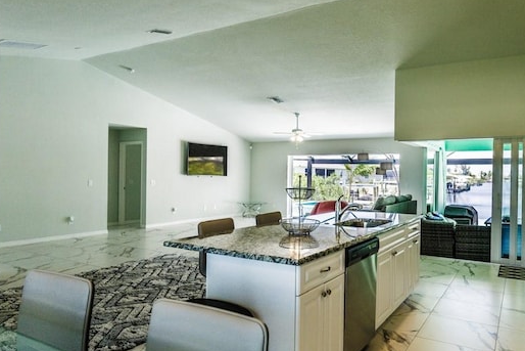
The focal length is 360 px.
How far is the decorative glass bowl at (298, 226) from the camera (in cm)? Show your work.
Opposite edges: (280, 223), (320, 223)
True span ≈ 27.2 cm
Span in pixels = 320 − 280 = 40 px
Depth = focal length × true span ÷ span in pixels = 360 × 27.2 ÷ 40 = 244.8 cm
